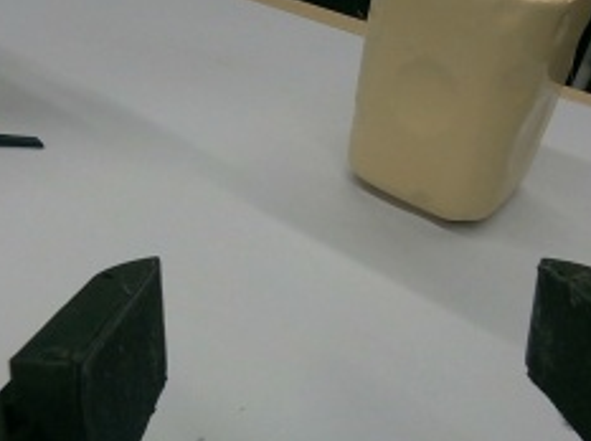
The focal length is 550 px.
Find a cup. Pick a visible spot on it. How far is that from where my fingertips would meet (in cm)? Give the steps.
Where the fingertips would meet: at (341, 289), depth ≈ 11.2 cm
Cup: at (480, 16), depth ≈ 21.3 cm
Forward = object depth − fingertip depth = 21.3 − 11.2 = 10.1 cm
Right of the fingertips ≈ 6.2 cm
Down from the fingertips ≈ -10.0 cm
Distance = √(forward² + right² + down²) = √(10.1² + 6.2² + (-10.0)²) = 15.5 cm
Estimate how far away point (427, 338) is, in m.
0.219
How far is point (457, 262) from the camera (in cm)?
25.7
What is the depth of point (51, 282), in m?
0.224
